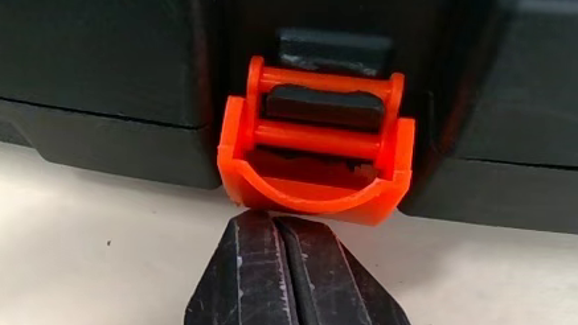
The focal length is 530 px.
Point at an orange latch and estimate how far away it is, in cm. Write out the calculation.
Position in the image: (291, 167)
Opposite edges: (222, 129), (411, 152)
Span in the image = sqrt((411 - 222)^2 + (152 - 129)^2) = 190 px
Physical span ≈ 2.7 cm
Depth = focal length * physical span / span in the image = 530 * 2.7 / 190 = 7.5 cm
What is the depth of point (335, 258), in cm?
7.7
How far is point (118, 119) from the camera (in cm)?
8.3
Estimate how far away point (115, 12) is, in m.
0.065
